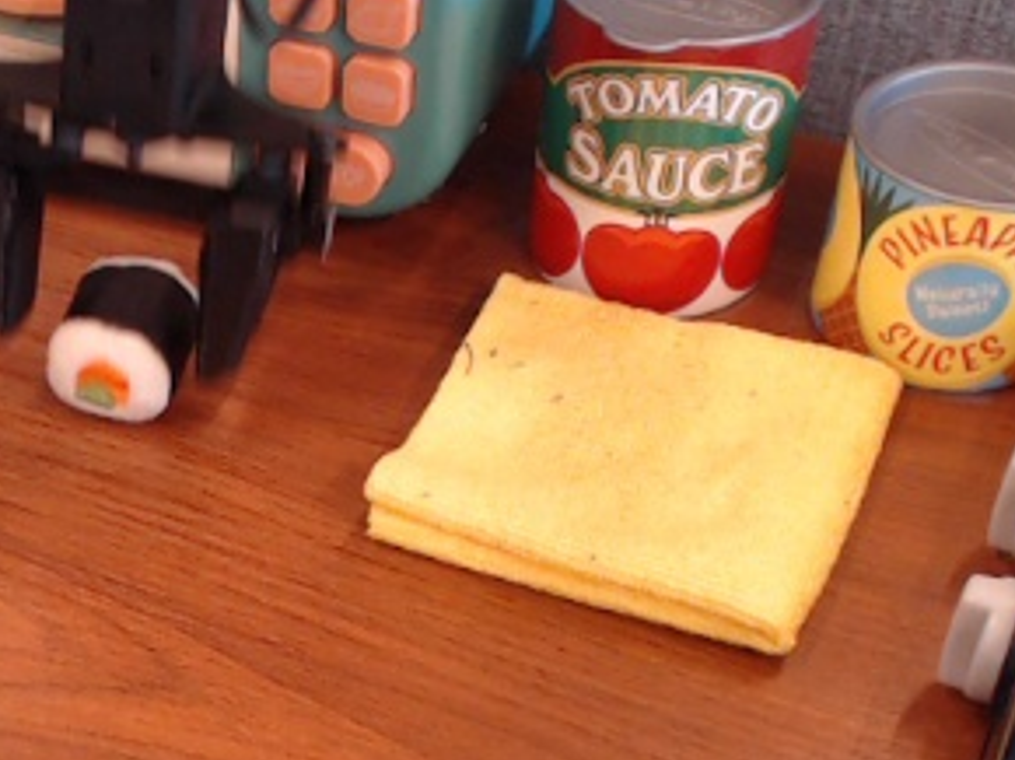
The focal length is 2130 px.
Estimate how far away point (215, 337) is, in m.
0.51
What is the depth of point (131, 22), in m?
0.47
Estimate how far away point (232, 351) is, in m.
0.52
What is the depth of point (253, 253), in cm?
49.6
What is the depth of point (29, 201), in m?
0.53
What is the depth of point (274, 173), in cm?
49.5
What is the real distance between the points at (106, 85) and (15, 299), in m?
0.07
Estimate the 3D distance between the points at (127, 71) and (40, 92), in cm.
2.5
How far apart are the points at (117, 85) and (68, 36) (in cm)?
1.5
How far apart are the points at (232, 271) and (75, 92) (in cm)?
5.4
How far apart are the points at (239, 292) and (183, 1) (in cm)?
7.0
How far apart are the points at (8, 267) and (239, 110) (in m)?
0.07
